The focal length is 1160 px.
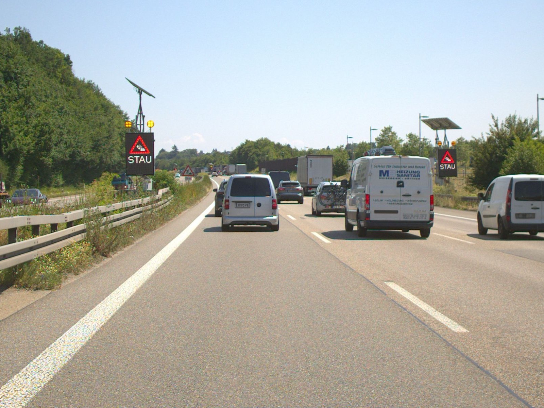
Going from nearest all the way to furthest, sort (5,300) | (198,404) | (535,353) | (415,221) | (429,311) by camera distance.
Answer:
(198,404)
(535,353)
(429,311)
(5,300)
(415,221)

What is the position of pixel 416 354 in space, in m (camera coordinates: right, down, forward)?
(1.28, 1.33, 10.36)

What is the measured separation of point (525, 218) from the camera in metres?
30.8

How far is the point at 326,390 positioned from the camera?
28.1 feet

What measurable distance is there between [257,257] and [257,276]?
4548 mm

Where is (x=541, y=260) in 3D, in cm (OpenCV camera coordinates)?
(528, 111, 2286)

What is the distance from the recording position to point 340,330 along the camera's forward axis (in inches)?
474

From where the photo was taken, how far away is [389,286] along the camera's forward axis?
17.1 metres

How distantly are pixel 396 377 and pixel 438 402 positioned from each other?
1038 millimetres

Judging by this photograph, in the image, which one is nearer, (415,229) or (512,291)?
(512,291)

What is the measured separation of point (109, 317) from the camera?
13.0 m

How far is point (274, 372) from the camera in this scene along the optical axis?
9365mm

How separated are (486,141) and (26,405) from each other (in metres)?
74.1

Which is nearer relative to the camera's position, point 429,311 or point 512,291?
point 429,311

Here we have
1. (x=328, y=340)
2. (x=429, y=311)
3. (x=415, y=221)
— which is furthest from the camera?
(x=415, y=221)

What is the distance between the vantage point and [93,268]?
1982 centimetres

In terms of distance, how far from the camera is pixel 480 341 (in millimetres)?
11258

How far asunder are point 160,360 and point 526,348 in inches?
133

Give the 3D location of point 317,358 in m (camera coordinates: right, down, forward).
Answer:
(0.39, 1.32, 10.05)

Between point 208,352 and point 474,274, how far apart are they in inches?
379

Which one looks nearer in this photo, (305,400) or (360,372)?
(305,400)

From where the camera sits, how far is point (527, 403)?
321 inches

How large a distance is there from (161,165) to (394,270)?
37107 millimetres
